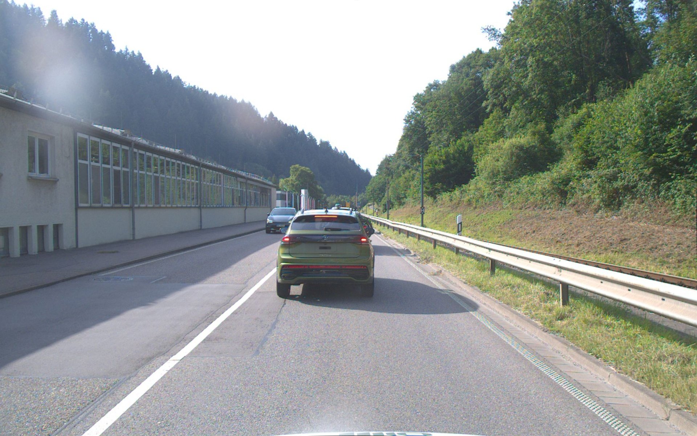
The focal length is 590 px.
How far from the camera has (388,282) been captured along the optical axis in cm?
1240

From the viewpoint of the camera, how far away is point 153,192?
2782cm

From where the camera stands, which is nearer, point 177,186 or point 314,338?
point 314,338

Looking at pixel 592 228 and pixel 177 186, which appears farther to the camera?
pixel 177 186

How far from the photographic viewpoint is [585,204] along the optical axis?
115 feet

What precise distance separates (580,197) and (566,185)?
8.43ft

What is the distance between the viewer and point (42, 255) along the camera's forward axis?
16666mm

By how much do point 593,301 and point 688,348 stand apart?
2.28 meters

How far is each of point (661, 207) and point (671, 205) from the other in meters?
0.57

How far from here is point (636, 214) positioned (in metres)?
29.3

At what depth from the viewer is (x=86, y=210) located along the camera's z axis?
20.6 metres

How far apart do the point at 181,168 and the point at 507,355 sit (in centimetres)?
2897

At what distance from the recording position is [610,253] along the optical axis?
24.5 meters

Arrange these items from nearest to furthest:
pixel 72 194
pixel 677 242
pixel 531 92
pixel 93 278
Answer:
pixel 93 278 < pixel 72 194 < pixel 677 242 < pixel 531 92

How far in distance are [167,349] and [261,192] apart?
5922cm

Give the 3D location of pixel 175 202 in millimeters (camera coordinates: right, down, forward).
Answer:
(-9624, -624, 31622)

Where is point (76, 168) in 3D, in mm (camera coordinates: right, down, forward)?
(-9335, -1486, 19712)

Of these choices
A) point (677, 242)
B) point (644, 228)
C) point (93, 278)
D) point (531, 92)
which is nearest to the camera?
point (93, 278)

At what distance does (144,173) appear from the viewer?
26.5 meters

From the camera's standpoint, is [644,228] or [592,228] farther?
[592,228]

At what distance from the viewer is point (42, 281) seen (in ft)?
37.2

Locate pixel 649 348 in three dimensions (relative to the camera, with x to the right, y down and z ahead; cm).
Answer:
(287, 124, 570)

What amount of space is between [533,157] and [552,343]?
50333 millimetres
